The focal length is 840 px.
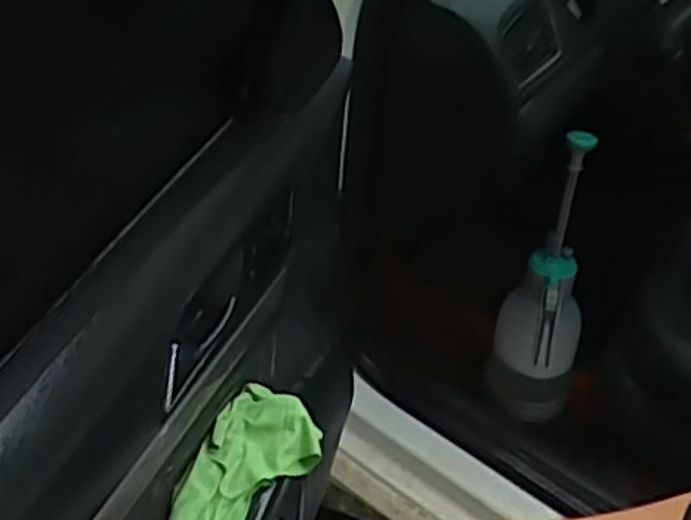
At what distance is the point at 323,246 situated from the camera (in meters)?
1.113

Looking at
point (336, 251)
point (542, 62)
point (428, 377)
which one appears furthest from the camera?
point (428, 377)

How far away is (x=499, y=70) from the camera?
1.028 metres

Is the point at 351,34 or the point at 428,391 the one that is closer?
the point at 351,34

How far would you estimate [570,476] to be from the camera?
1.141 meters

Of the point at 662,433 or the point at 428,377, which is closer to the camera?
the point at 662,433

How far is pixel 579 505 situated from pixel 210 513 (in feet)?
2.056

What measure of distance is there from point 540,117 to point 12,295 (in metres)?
0.742

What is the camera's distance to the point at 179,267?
63.2 cm

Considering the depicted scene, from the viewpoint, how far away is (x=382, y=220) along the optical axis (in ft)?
4.413

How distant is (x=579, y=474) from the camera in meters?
1.143

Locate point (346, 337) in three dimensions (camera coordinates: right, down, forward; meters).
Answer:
(0.002, 0.112, 1.217)

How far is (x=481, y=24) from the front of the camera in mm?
991

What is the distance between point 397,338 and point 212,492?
0.621 m

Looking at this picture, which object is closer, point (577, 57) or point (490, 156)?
point (577, 57)

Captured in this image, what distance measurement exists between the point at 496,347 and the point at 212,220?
0.743 meters

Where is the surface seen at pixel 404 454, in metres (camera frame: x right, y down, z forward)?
(0.085, 0.278, 1.206)

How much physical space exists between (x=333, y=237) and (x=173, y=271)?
0.503 meters

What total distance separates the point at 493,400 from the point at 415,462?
0.542ft

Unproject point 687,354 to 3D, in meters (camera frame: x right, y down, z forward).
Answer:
(0.407, 0.113, 1.003)

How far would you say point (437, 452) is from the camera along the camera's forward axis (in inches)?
47.07

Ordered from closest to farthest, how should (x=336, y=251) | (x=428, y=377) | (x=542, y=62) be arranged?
1. (x=542, y=62)
2. (x=336, y=251)
3. (x=428, y=377)

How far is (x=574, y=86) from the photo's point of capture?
43.76 inches
